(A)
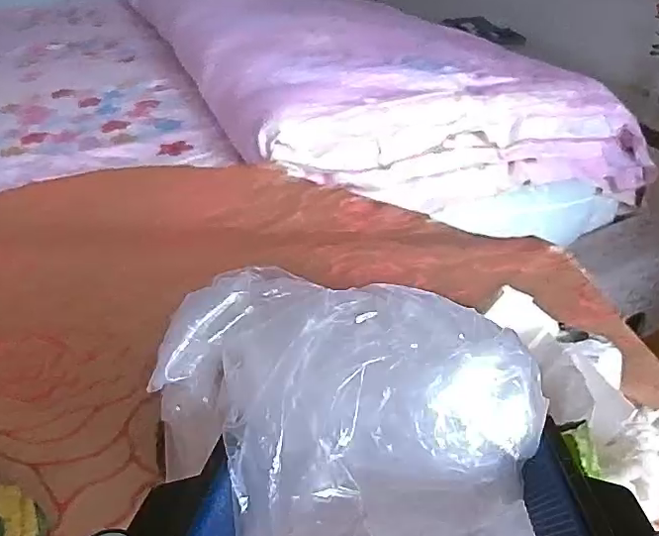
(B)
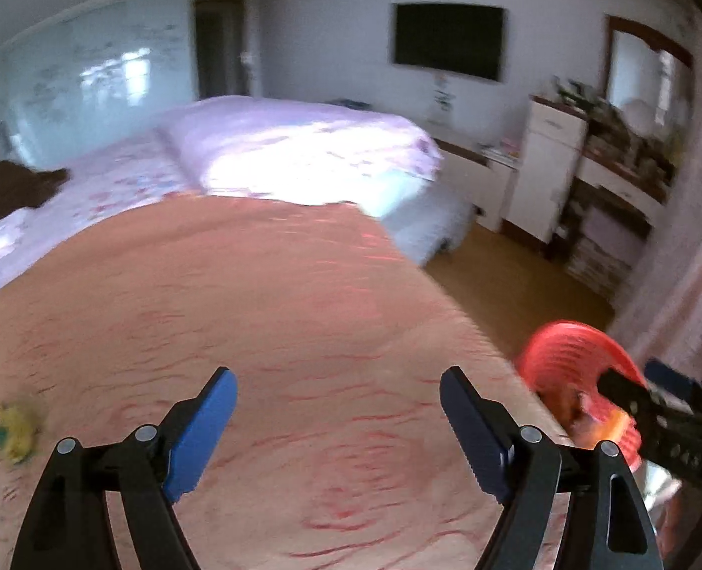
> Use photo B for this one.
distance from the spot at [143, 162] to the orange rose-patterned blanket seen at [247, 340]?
1.28 m
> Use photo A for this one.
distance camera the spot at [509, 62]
1.23 m
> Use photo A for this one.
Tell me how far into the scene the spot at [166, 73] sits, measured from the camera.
1.26 m
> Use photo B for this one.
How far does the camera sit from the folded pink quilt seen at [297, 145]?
0.76 m
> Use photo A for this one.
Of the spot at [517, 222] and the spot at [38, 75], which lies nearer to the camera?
The spot at [517, 222]
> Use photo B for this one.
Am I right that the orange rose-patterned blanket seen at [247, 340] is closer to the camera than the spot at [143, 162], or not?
Yes
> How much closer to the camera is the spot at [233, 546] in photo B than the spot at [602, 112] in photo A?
0.97 m
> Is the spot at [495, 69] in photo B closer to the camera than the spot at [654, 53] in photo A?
Yes
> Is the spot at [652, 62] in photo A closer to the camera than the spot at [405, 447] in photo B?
No
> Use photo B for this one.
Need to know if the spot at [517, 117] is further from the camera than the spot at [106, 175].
Yes
